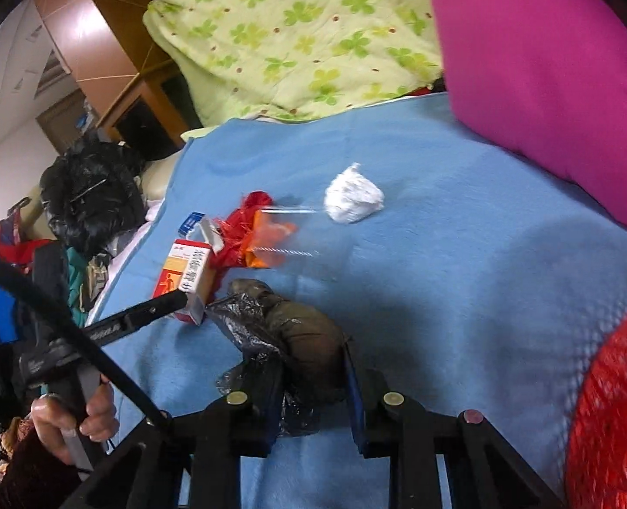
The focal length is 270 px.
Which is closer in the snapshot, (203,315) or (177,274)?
(177,274)

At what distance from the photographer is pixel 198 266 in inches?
10.10

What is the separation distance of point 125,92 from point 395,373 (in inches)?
47.81

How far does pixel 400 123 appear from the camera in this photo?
1.352ft

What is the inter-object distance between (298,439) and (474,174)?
11.78 inches

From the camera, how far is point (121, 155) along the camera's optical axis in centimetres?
78.7

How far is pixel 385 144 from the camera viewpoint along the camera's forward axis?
1.195 feet

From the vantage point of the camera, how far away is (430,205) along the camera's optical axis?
24.2 centimetres

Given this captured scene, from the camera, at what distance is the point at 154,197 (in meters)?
0.747

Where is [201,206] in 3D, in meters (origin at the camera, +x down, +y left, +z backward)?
(-0.102, 0.228, -0.509)

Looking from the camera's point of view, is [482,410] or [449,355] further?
[449,355]

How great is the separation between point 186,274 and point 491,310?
0.895 feet

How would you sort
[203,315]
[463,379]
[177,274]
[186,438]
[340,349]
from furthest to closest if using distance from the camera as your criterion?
[203,315] → [177,274] → [463,379] → [340,349] → [186,438]

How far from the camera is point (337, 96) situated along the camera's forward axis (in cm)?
65.6

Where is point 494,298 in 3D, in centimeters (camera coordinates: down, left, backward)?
(2.9, -13.1, -16.0)

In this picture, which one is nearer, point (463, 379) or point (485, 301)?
point (463, 379)

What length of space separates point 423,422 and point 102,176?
107.1 cm

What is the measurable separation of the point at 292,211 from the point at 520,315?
0.273 meters

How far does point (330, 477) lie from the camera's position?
122 mm

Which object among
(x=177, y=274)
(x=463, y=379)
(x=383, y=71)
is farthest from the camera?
(x=383, y=71)

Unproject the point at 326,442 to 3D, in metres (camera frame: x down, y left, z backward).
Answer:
(0.119, -0.008, -0.140)

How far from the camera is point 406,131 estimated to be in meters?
0.378

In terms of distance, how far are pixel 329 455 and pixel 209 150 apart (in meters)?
0.670
